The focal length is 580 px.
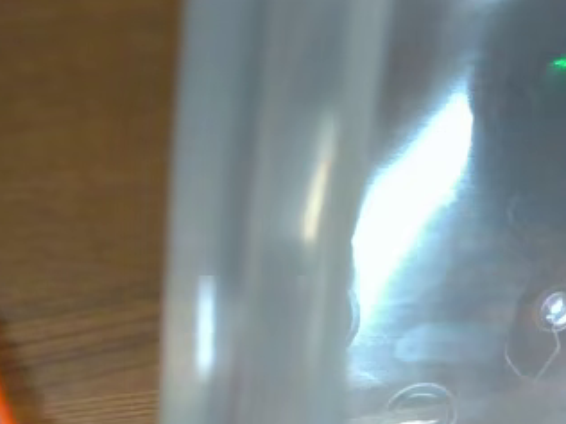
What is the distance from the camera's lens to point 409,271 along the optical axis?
0.271 metres

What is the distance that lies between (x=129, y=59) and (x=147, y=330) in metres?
0.124

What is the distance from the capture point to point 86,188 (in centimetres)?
26.0

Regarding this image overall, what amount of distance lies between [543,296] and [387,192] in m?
0.086

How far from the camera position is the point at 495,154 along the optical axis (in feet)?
0.910

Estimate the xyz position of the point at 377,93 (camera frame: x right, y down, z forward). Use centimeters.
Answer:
(4.2, -5.3, 27.4)

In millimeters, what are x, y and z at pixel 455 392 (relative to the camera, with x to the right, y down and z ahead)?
(78, 83, 270)

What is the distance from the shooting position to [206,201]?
0.920 feet

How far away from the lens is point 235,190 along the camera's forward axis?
282 mm

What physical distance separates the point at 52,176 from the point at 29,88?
0.042m

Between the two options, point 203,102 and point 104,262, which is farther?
point 203,102

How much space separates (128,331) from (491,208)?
175mm

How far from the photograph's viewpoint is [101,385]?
255mm

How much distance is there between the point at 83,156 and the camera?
0.856ft

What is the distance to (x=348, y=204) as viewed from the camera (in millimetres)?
273

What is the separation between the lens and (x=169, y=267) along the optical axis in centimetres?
27.2

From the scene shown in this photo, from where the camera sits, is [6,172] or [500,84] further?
[500,84]

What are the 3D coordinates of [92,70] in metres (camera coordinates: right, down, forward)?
(-0.088, -0.065, 0.264)

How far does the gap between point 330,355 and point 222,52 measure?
150mm
